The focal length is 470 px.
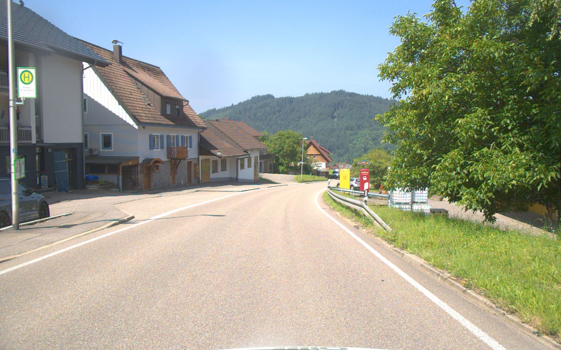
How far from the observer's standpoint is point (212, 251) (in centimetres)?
909

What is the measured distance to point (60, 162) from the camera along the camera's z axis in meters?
31.0

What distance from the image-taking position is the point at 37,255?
332 inches

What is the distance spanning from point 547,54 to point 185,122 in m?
39.6

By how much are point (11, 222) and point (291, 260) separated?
349 inches

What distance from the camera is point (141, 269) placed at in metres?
7.36

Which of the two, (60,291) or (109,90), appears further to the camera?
(109,90)

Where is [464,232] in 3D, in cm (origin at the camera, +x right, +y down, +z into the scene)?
(389, 124, 1026)

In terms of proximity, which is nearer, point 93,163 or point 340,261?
point 340,261

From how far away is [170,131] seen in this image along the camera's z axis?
4533cm

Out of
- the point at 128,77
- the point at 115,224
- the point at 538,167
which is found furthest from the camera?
the point at 128,77

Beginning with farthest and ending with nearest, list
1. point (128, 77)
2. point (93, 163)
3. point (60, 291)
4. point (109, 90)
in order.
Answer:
point (128, 77)
point (109, 90)
point (93, 163)
point (60, 291)

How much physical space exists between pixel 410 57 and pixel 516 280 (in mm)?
10551

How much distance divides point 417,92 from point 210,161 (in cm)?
4557

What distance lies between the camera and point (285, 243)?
10377 millimetres

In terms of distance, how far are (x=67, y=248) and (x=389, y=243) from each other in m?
6.75

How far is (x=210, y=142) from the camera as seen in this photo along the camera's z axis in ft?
184

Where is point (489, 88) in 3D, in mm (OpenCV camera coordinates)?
(5542, -2161, 12777)

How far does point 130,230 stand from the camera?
12.1 meters

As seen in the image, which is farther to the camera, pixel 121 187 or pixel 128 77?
pixel 128 77

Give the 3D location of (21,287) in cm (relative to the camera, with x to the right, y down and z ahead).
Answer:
(-340, 142, 609)

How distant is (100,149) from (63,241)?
3175 cm

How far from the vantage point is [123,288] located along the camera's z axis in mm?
6233
